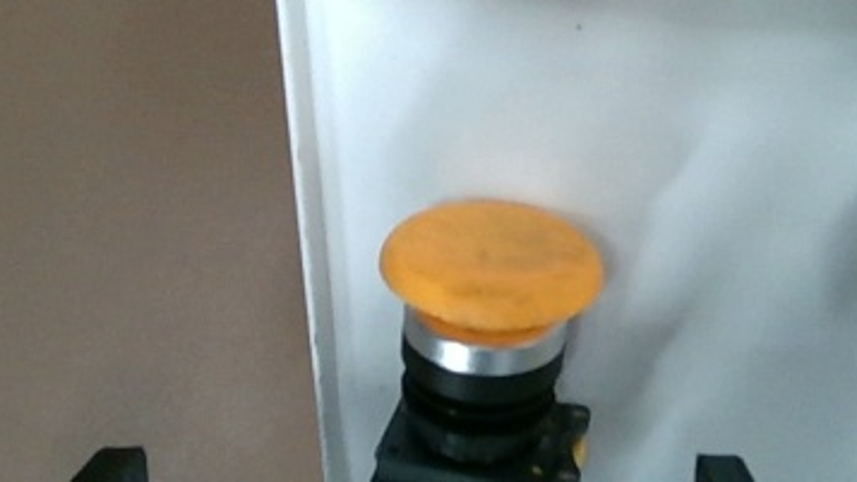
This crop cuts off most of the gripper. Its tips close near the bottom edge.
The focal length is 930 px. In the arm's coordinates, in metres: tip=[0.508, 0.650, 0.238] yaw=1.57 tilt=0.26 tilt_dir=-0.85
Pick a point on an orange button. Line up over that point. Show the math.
Orange button: at (493, 269)
Where the gripper would land: (444, 442)
Offset right in the image ≈ 0.008 m
Offset up in the image ≈ 0.034 m
Image right, in the arm's axes = (cos(yaw), sin(yaw)) = (cos(1.57), sin(1.57)) = (0.001, 1.000)
Image up, in the arm's axes = (-sin(yaw), cos(yaw)) = (-1.000, 0.001)
Move = offset right × image right + offset up × image up = 0.008 × (0.001, 1.000) + 0.034 × (-1.000, 0.001) = (-0.034, 0.008) m
New position = tip + move = (0.508, 0.650) + (-0.034, 0.008) = (0.474, 0.658) m
Distance to move = √((-0.034)² + 0.008²) = 0.035 m
Lined up already (within 0.02 m)? 0.035 ≥ 0.02, so no
